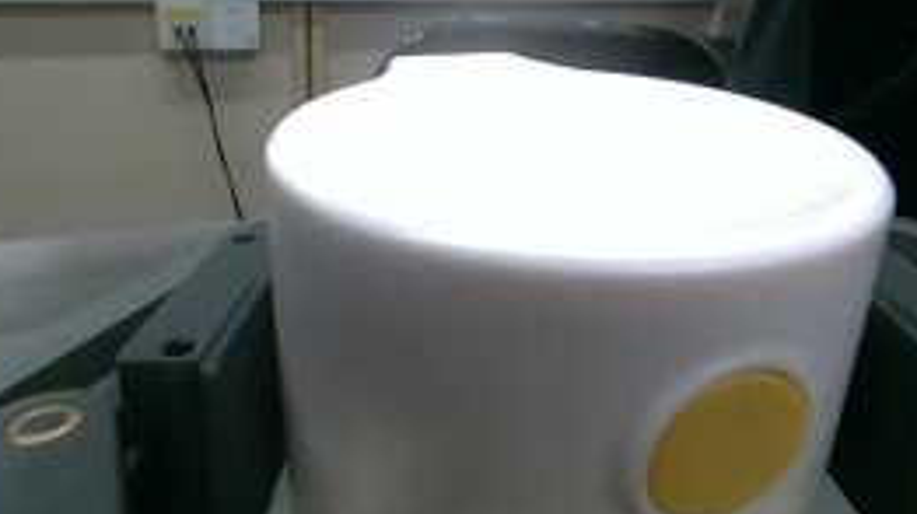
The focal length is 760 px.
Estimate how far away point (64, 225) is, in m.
1.420
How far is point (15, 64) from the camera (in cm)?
127.5
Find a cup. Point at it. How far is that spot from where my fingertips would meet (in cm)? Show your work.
Where the fingertips would meet: at (530, 268), depth: about 11.4 cm
Cup: at (547, 323), depth: about 5.7 cm
Ahead = object depth - fingertip depth = 5.7 - 11.4 = -5.7 cm
Right of the fingertips: about -0.3 cm
Down from the fingertips: about 0.0 cm
Distance = sqrt(ahead^2 + right^2 + down^2) = sqrt((-5.7)^2 + (-0.3)^2 + 0.0^2) = 5.7 cm
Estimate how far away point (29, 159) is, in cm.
134.8
